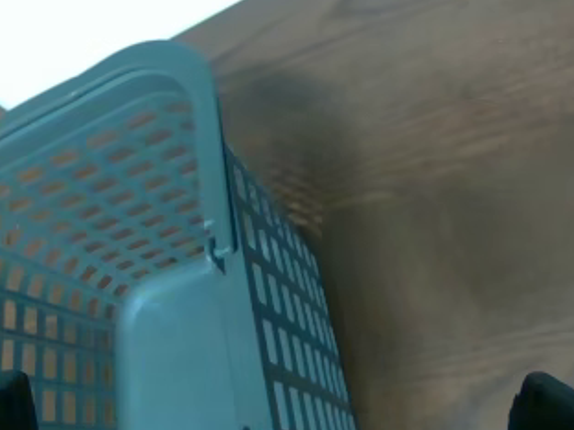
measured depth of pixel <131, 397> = 59.2 cm
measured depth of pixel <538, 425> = 8.8 cm
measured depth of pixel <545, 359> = 47.6 cm
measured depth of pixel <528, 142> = 54.0 cm
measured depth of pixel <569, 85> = 54.2 cm
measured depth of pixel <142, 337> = 61.4 cm
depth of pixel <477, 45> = 59.6 cm
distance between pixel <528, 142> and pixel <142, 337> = 41.9 cm
